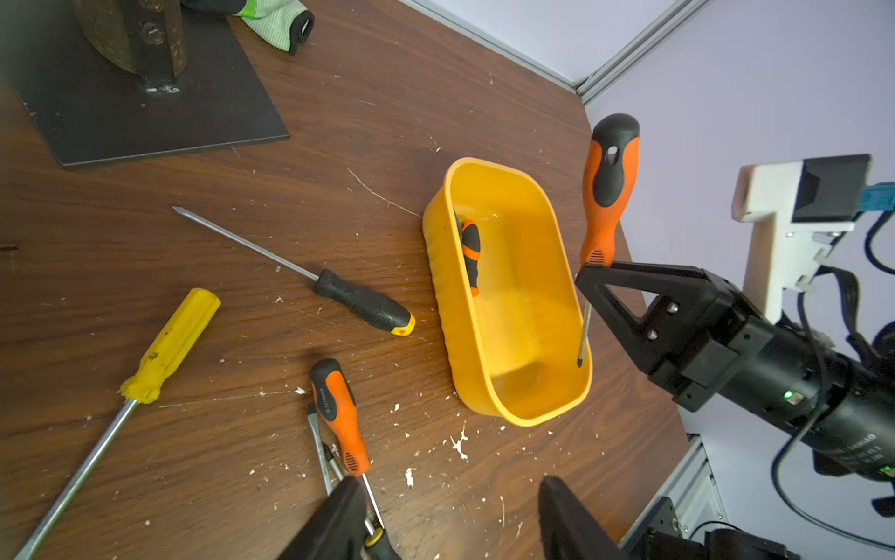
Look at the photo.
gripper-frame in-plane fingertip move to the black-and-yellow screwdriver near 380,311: left by 0.06 metres, down by 0.04 metres
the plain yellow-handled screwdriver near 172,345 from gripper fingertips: 0.19 metres
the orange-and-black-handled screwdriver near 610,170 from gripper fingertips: 0.20 metres
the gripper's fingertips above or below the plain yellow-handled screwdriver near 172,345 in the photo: below
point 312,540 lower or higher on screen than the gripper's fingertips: lower
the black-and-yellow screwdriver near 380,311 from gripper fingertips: 0.18 metres
